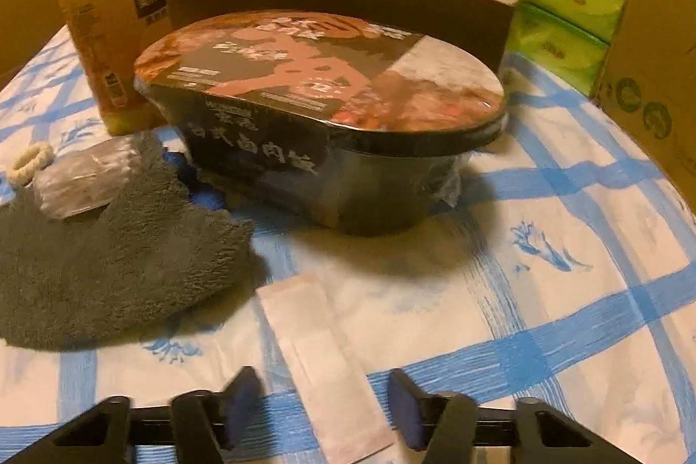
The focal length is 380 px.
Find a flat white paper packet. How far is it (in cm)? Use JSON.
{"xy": [324, 372], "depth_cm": 16.3}
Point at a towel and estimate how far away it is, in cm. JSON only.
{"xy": [116, 260], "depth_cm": 17.3}
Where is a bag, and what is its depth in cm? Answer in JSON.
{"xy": [80, 179], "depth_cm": 19.1}
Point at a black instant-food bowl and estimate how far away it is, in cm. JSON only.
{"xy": [324, 123], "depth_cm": 13.0}
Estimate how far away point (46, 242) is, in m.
0.189
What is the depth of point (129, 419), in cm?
8.3
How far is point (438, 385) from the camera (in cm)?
16.0
